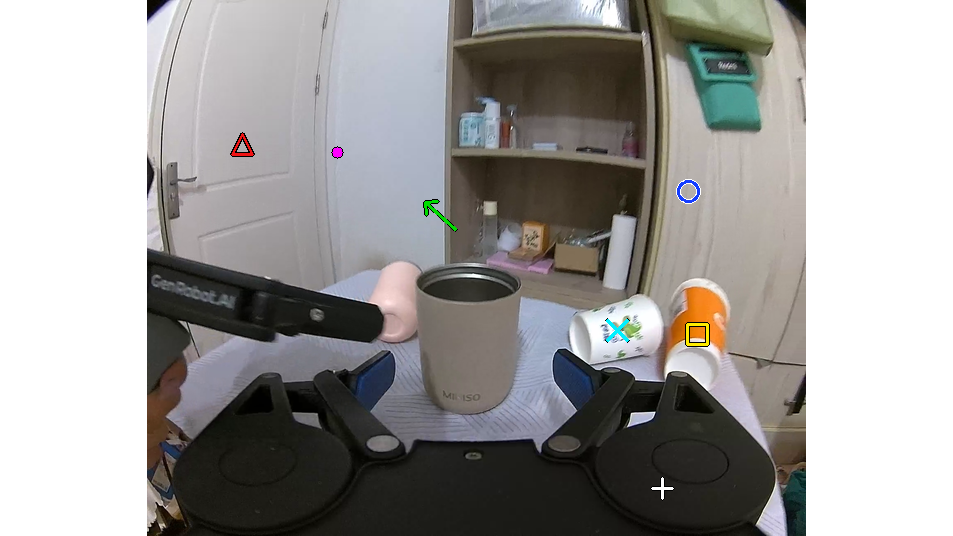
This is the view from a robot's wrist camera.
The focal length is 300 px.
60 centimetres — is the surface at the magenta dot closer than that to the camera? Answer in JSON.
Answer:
{"result": false}
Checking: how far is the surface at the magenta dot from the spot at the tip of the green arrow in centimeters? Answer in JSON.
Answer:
{"result_cm": 57.1}
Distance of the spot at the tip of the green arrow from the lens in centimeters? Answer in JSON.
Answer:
{"result_cm": 120.0}
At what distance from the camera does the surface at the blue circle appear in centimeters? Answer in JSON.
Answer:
{"result_cm": 45.9}
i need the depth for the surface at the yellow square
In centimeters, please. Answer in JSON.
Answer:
{"result_cm": 23.5}
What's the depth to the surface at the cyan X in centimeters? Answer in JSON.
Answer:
{"result_cm": 26.9}
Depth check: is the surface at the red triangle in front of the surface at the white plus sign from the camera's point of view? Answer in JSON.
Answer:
{"result": false}
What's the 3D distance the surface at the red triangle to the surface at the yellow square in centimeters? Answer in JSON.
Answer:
{"result_cm": 144.1}
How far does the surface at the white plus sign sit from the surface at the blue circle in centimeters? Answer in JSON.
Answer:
{"result_cm": 60.5}
